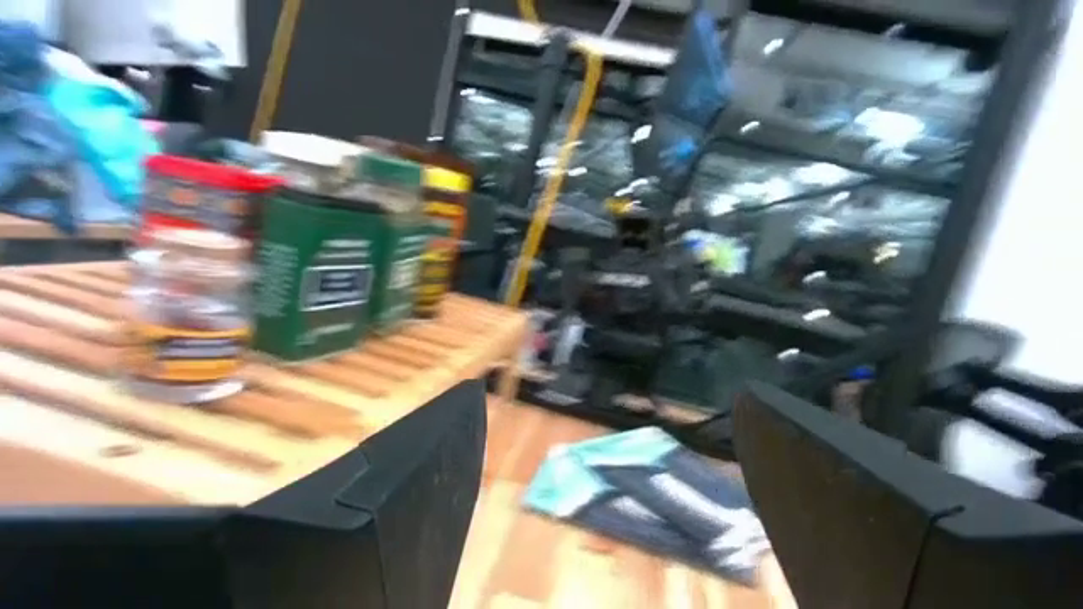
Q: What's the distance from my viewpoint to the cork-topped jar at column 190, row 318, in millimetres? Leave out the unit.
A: 194
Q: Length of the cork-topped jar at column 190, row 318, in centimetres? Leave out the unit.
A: 6.2
